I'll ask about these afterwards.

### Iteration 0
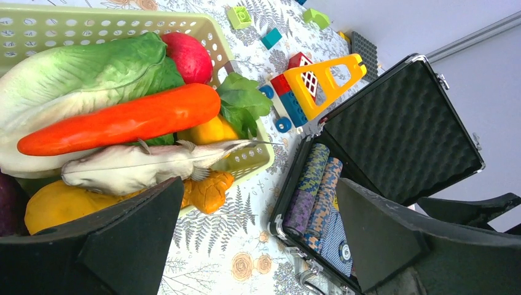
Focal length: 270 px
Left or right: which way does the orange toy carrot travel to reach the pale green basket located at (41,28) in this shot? left
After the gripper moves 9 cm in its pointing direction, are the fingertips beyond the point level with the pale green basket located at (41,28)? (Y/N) N
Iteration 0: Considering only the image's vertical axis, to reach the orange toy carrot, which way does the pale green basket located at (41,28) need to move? down
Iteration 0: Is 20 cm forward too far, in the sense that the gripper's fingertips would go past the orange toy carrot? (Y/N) Y

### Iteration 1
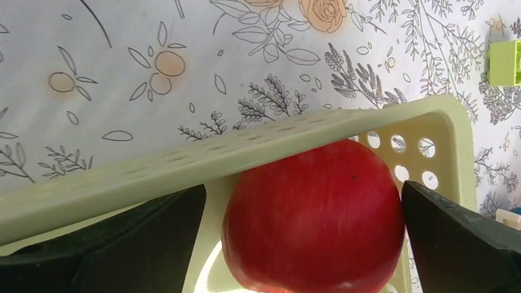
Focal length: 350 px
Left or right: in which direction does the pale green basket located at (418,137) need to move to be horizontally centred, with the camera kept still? left
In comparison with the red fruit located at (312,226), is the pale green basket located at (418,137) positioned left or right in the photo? right
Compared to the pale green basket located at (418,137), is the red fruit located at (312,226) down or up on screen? down
